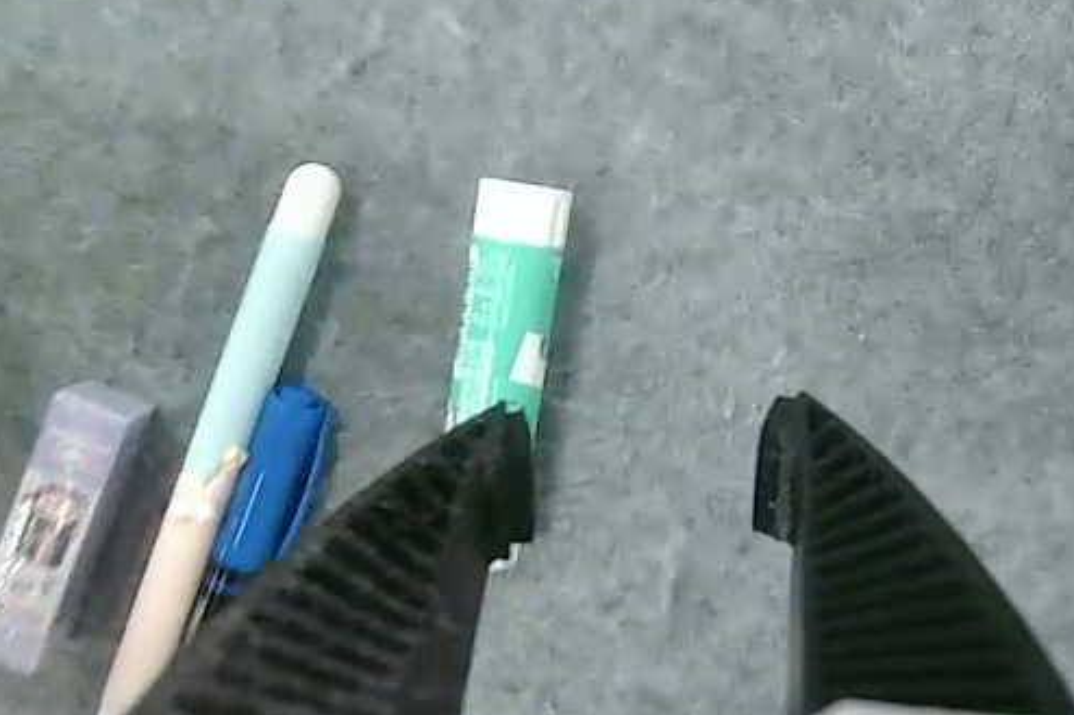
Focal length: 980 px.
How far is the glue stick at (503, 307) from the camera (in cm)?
19.8
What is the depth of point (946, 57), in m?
0.21
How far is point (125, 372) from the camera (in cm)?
21.5
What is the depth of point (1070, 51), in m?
0.21
